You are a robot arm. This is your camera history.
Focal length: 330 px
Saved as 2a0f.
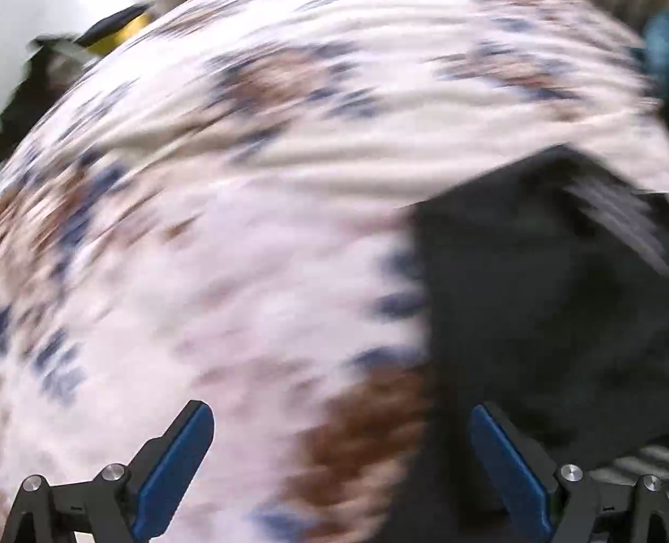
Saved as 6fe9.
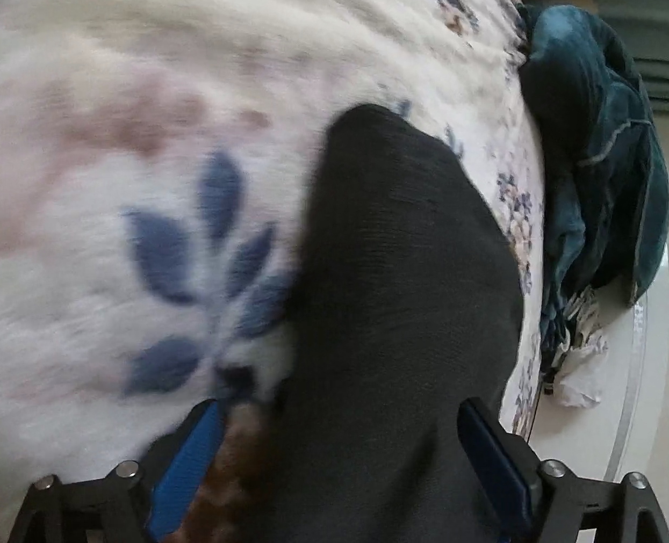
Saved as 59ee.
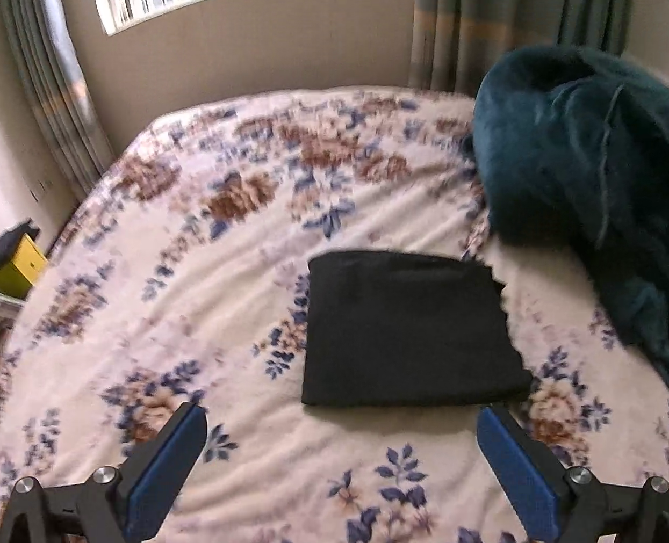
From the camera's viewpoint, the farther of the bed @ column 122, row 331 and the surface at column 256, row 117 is the surface at column 256, row 117.
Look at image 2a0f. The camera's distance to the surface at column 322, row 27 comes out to 0.373 metres.
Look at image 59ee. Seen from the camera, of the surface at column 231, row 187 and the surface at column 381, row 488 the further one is the surface at column 231, row 187.
